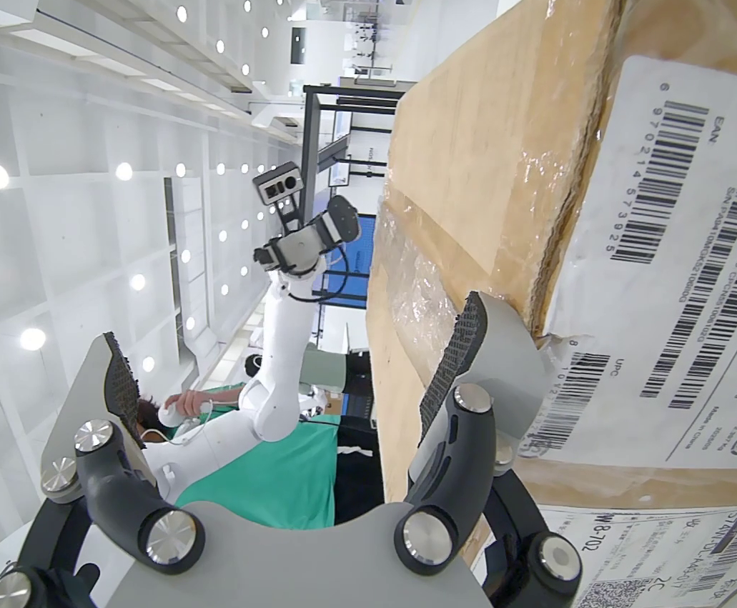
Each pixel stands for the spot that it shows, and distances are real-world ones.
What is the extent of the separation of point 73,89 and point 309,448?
4.474 meters

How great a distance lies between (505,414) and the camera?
9.5cm

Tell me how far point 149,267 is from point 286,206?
497.0cm

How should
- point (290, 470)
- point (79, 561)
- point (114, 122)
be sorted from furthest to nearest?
point (114, 122)
point (290, 470)
point (79, 561)

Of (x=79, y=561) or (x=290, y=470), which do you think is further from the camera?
(x=290, y=470)

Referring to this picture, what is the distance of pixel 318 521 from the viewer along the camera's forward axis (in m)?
0.762

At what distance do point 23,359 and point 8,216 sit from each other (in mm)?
1350

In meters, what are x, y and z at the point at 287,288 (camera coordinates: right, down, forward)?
(-0.135, -0.018, 0.521)

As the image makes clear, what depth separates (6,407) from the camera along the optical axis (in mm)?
2611

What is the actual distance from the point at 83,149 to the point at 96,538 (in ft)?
14.588

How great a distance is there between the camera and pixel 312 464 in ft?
2.737

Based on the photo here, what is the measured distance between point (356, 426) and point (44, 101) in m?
4.239

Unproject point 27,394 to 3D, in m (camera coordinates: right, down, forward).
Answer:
(-3.376, 0.903, 2.878)

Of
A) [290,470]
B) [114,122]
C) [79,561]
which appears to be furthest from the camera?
[114,122]

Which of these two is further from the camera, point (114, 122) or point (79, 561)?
point (114, 122)

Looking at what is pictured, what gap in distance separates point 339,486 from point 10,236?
3.770m

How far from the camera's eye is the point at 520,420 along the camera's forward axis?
9.6 centimetres

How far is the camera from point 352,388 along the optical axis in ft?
8.237

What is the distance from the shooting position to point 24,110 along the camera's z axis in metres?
2.608

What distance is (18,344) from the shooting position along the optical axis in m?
2.761

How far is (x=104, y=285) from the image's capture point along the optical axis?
3709 mm

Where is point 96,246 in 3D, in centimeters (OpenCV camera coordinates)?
(-317.0, -64.8, 355.9)
